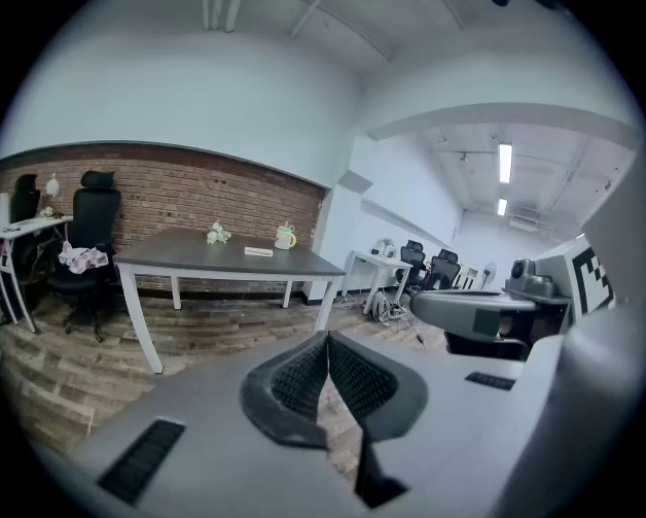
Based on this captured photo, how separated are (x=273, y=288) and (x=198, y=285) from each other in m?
0.80

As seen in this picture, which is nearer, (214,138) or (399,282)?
(214,138)

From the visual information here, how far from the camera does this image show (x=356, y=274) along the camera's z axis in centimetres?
234.1

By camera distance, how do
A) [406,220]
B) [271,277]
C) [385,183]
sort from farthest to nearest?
[406,220] > [385,183] > [271,277]

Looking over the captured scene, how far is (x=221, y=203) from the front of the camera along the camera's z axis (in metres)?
1.22

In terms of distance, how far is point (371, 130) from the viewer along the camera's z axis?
4.284 ft

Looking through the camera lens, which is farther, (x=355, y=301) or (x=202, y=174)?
(x=355, y=301)

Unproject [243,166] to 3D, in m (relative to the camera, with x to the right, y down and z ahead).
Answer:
(-0.730, -0.844, 1.205)

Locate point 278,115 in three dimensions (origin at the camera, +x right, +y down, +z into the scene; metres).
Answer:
(-0.408, -1.290, 1.075)

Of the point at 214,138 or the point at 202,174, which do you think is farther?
the point at 202,174

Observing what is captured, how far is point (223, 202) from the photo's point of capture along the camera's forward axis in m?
1.23

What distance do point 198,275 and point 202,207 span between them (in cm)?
95.4

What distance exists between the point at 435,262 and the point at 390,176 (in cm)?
157.7

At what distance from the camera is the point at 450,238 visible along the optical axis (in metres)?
4.10

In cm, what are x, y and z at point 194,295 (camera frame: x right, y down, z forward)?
(-127.8, 36.2, 128.1)

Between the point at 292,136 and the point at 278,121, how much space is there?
0.642 feet

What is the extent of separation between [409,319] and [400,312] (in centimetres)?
28.5

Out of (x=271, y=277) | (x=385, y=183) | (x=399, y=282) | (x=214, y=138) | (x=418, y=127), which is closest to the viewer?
(x=271, y=277)

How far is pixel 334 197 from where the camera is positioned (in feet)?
5.22

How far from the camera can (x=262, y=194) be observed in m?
1.39

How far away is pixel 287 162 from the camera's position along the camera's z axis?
1283 millimetres

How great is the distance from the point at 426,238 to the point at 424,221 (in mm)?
675

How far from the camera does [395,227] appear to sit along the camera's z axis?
2.60 m
